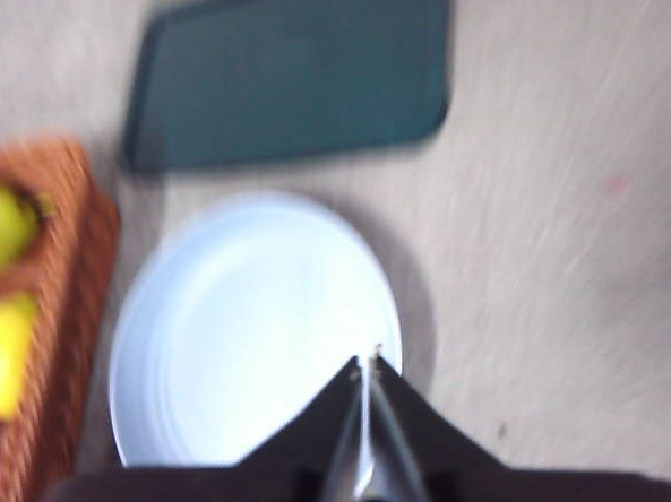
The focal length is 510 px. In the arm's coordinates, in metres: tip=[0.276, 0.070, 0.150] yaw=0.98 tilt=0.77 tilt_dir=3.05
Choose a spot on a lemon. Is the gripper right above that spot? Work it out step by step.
Lemon: at (13, 352)
Spot straight below the gripper: (492, 407)
Offset right in the picture ≈ -0.311 m
Offset up in the picture ≈ 0.036 m
Picture right, in the arm's axes = (cos(yaw), sin(yaw)) = (cos(0.98), sin(0.98)) = (0.557, 0.830)
Picture up, in the arm's axes = (-sin(yaw), cos(yaw)) = (-0.830, 0.557)
Move = offset right × picture right + offset up × picture up = -0.311 × (0.557, 0.830) + 0.036 × (-0.830, 0.557) = (-0.203, -0.238) m
Target = tip + move = (0.276, 0.070) + (-0.203, -0.238) = (0.073, -0.168) m
Length of the move = √((-0.203)² + (-0.238)²) = 0.313 m
Lined up (within 0.02 m)? 0.313 ≥ 0.02, so no
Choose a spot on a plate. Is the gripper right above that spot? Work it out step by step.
Plate: at (250, 322)
Spot straight below the gripper: (492, 407)
Offset right in the picture ≈ -0.147 m
Offset up in the picture ≈ 0.052 m
Picture right, in the arm's axes = (cos(yaw), sin(yaw)) = (cos(0.98), sin(0.98)) = (0.557, 0.830)
Picture up, in the arm's axes = (-sin(yaw), cos(yaw)) = (-0.830, 0.557)
Move = offset right × picture right + offset up × picture up = -0.147 × (0.557, 0.830) + 0.052 × (-0.830, 0.557) = (-0.125, -0.093) m
Target = tip + move = (0.276, 0.070) + (-0.125, -0.093) = (0.151, -0.023) m
Length of the move = √((-0.125)² + (-0.093)²) = 0.156 m
Lined up (within 0.02 m)? 0.156 ≥ 0.02, so no
